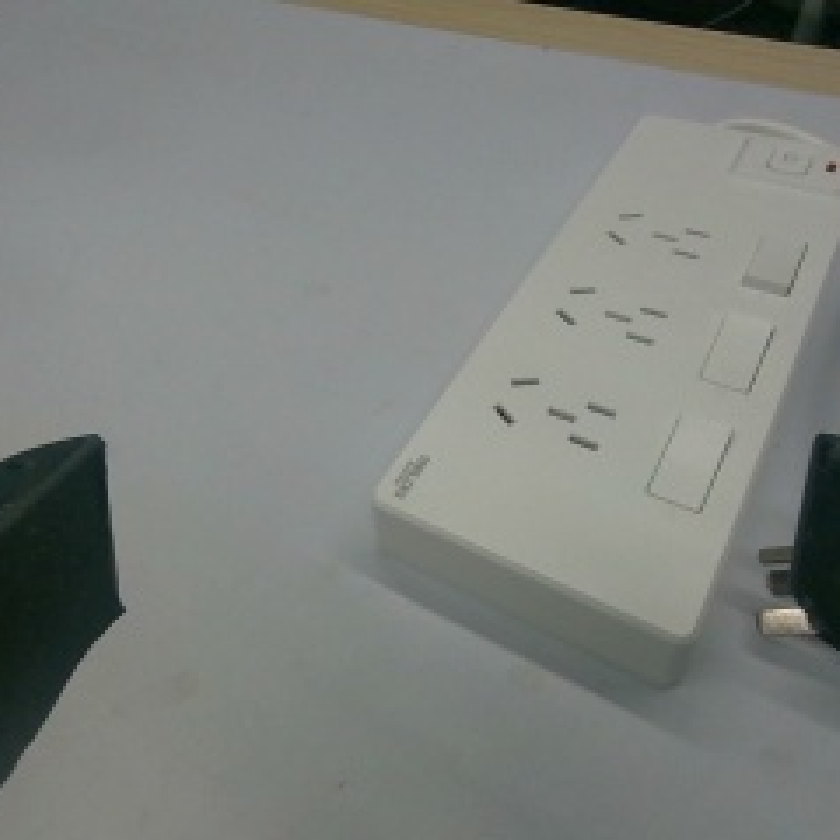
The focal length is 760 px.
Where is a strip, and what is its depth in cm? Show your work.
Location: (621, 383)
Opposite edges: (497, 319), (772, 423)
Apparent size = sqrt((772 - 497)**2 + (423 - 319)**2) = 294 px
Physical size ~ 8.3 cm
Depth = focal length * physical size / apparent size = 760 * 8.3 / 294 = 21.5 cm
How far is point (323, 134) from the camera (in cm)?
37.2
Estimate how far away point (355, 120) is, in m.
0.38
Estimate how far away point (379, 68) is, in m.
0.41
